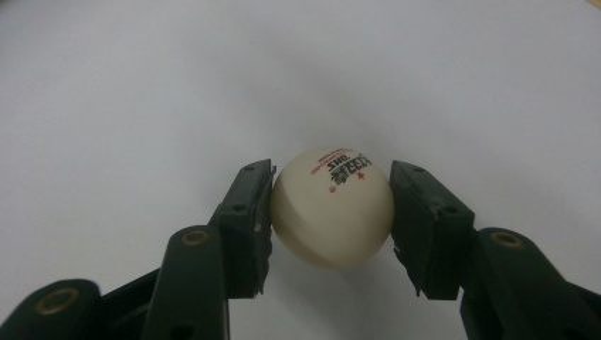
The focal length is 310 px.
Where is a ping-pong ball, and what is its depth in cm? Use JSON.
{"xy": [347, 238], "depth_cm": 7.7}
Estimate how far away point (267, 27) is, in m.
0.171
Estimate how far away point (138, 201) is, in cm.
14.2
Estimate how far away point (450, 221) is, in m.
0.069
